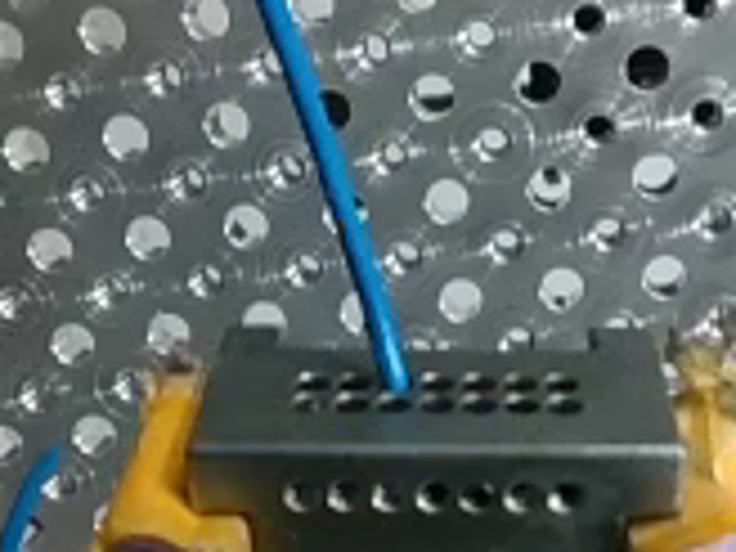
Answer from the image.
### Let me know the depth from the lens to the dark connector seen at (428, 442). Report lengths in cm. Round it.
about 12 centimeters

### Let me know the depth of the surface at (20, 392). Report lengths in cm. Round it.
about 29 centimeters

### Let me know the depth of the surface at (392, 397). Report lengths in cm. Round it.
about 12 centimeters

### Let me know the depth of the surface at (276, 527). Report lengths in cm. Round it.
about 12 centimeters

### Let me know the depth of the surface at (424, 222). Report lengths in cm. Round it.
about 27 centimeters

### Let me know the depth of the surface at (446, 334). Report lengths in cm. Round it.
about 27 centimeters

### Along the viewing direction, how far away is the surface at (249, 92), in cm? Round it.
about 26 centimeters

